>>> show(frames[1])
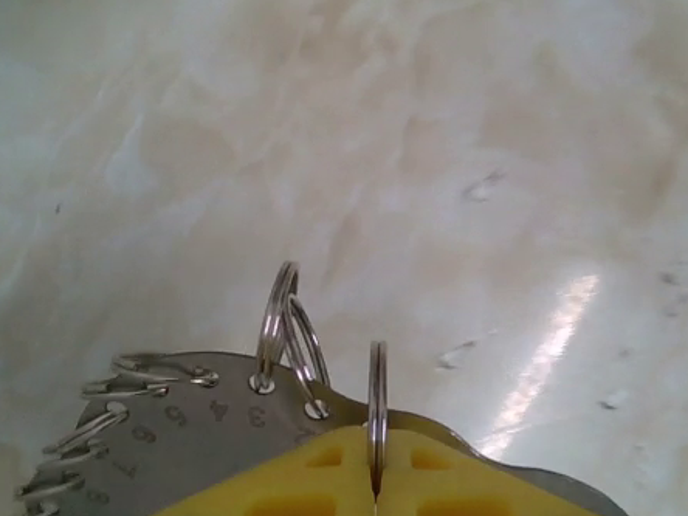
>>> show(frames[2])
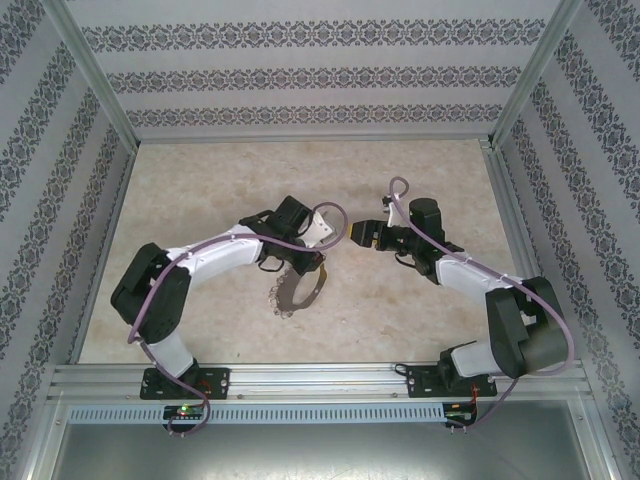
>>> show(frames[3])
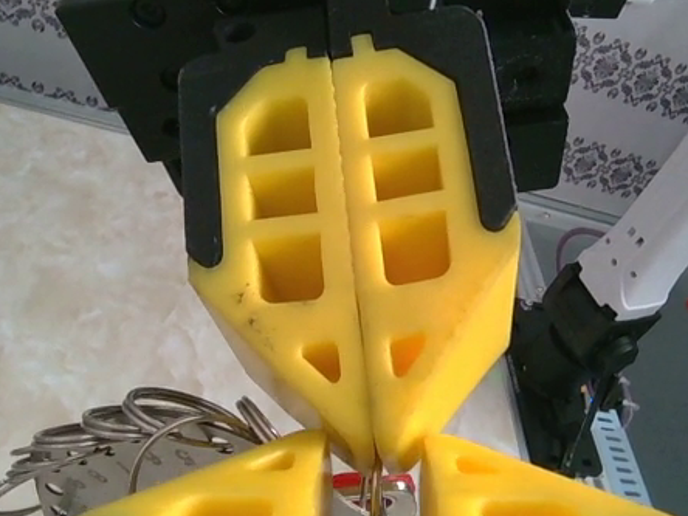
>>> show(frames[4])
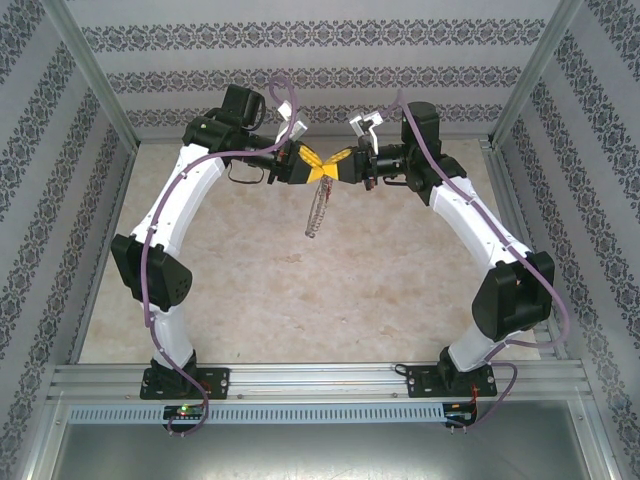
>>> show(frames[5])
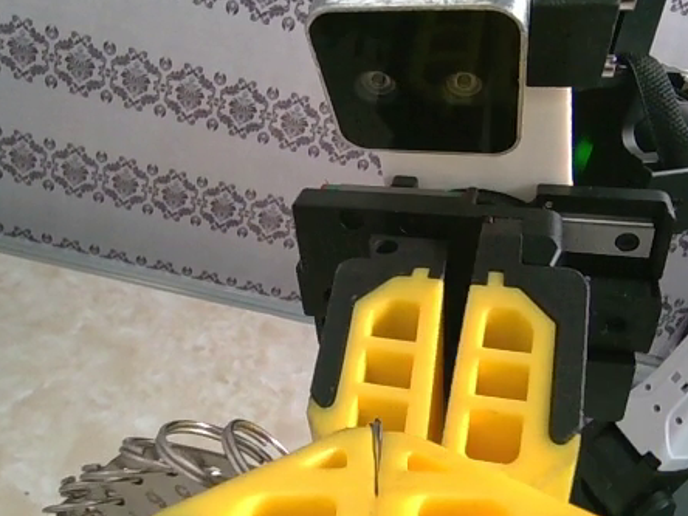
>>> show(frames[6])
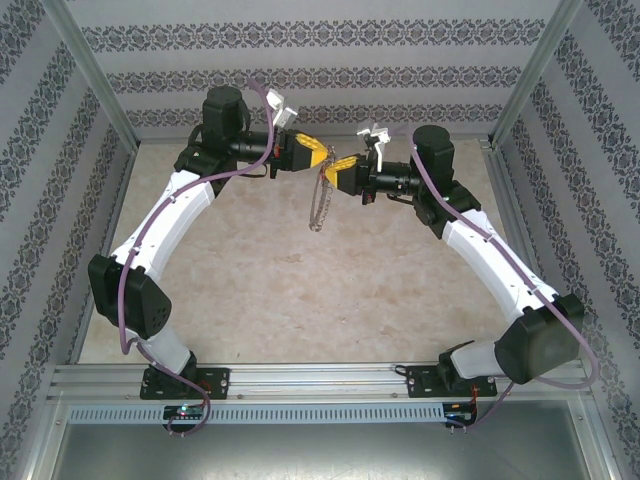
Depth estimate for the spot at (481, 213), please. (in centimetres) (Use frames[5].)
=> 15.3 cm
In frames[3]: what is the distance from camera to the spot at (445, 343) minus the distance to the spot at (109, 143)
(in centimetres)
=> -55.8 cm
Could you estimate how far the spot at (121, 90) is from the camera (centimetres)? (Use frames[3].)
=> 12.9 cm
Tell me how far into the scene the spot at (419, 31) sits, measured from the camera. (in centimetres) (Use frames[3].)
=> 9.9 cm
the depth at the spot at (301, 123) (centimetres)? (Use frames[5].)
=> 69.6 cm
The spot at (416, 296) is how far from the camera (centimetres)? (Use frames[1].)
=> 18.0 cm
